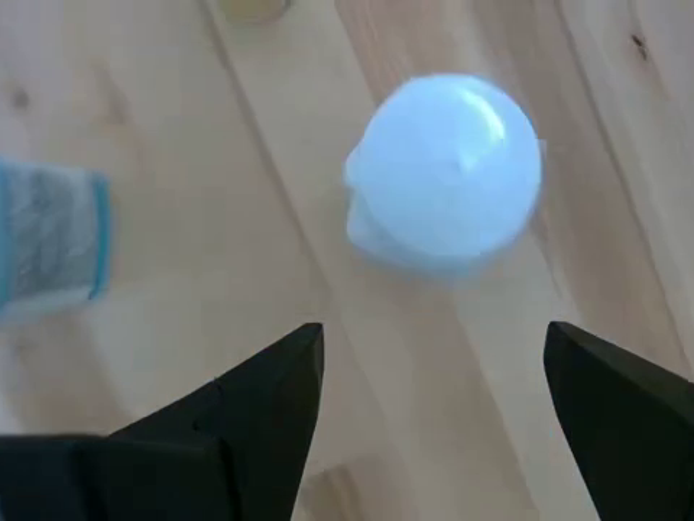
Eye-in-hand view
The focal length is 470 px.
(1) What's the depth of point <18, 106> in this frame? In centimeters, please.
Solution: 19
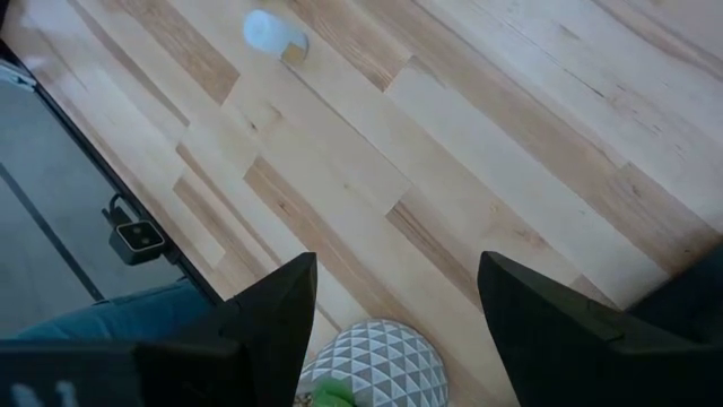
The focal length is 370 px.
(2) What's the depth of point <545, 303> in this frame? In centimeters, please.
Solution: 7
